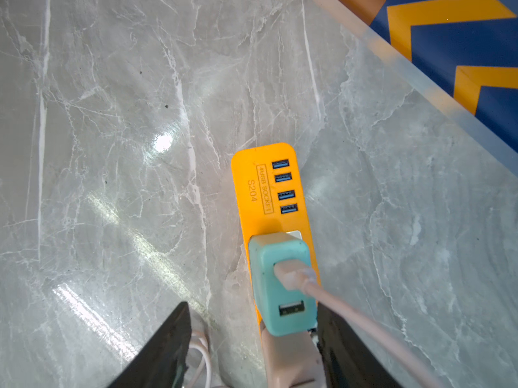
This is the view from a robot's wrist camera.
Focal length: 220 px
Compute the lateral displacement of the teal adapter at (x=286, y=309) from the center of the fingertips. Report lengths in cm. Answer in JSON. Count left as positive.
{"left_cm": -1.5}
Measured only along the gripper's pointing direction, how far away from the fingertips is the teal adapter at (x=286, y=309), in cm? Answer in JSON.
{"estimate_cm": 1.1}
